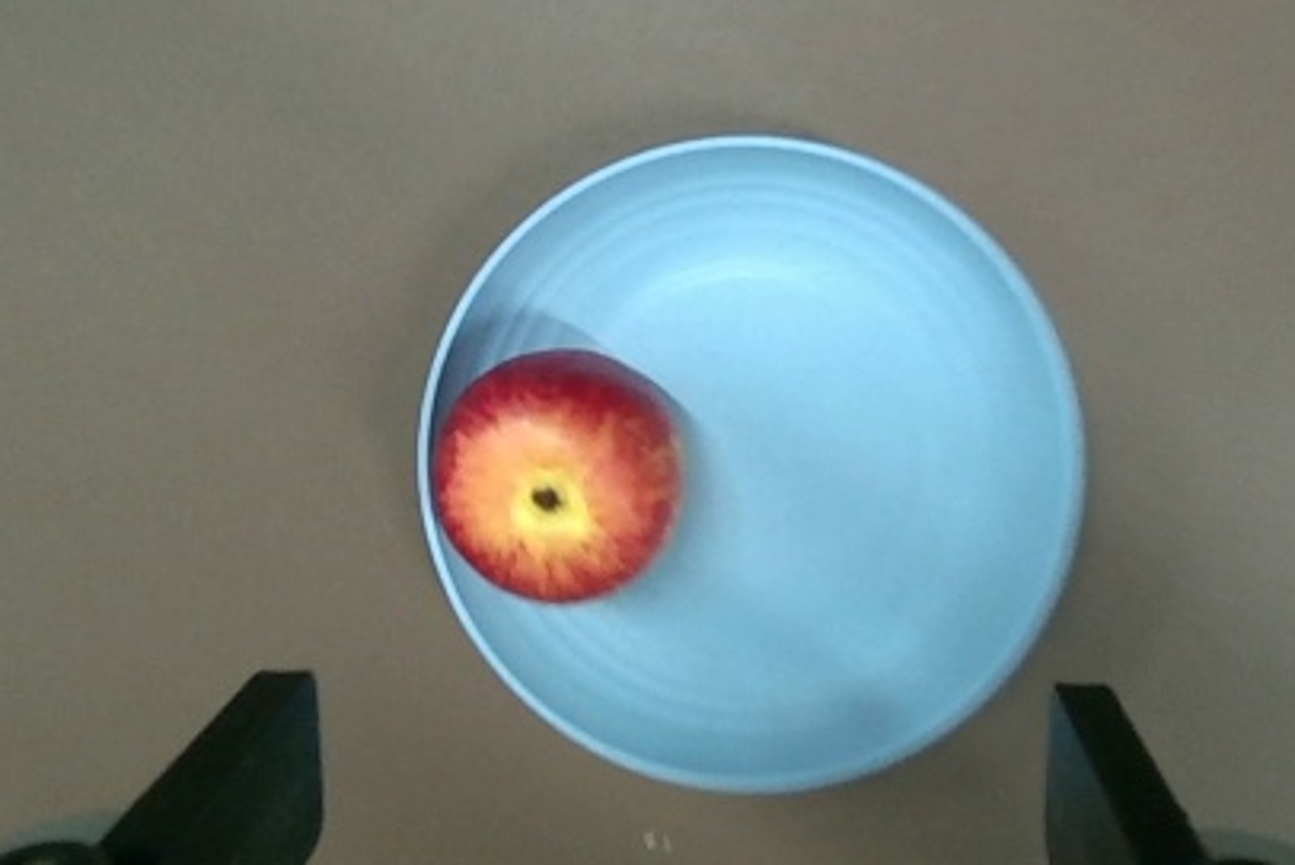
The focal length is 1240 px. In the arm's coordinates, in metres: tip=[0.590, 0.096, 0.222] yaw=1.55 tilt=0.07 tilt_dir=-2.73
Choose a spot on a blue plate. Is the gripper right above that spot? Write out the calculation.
Blue plate: pixel (862, 368)
Spot straight below the gripper: (751, 461)
Error right in the image ≈ 0.035 m
Error up in the image ≈ 0.029 m
Image right, in the arm's axes = (cos(yaw), sin(yaw)) = (cos(1.55), sin(1.55)) = (0.021, 1.000)
Image up, in the arm's axes = (-sin(yaw), cos(yaw)) = (-1.000, 0.021)
Move = error right × image right + error up × image up = 0.035 × (0.021, 1.000) + 0.029 × (-1.000, 0.021) = (-0.028, 0.036) m
Target = tip + move = (0.590, 0.096) + (-0.028, 0.036) = (0.562, 0.132) m
Length of the move = √((-0.028)² + 0.036²) = 0.046 m
Lined up (within 0.02 m)? 0.046 ≥ 0.02, so no
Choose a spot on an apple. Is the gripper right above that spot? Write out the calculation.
Apple: pixel (556, 448)
Spot straight below the gripper: (751, 461)
Error right in the image ≈ -0.051 m
Error up in the image ≈ 0.013 m
Image right, in the arm's axes = (cos(yaw), sin(yaw)) = (cos(1.55), sin(1.55)) = (0.021, 1.000)
Image up, in the arm's axes = (-sin(yaw), cos(yaw)) = (-1.000, 0.021)
Move = error right × image right + error up × image up = -0.051 × (0.021, 1.000) + 0.013 × (-1.000, 0.021) = (-0.014, -0.051) m
Target = tip + move = (0.590, 0.096) + (-0.014, -0.051) = (0.576, 0.045) m
Length of the move = √((-0.014)² + (-0.051)²) = 0.053 m
Lined up (within 0.02 m)? 0.053 ≥ 0.02, so no
